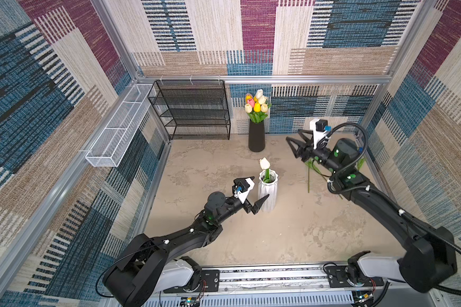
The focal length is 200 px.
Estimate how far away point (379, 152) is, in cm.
110.6
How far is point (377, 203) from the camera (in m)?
0.506
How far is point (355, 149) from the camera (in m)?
0.568
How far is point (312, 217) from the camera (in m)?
0.912
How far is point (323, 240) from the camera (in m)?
0.845
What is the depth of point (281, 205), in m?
0.948
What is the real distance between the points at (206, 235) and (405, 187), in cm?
88.6
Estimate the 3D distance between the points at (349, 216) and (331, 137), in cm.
48.4
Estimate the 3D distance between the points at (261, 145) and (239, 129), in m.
0.194
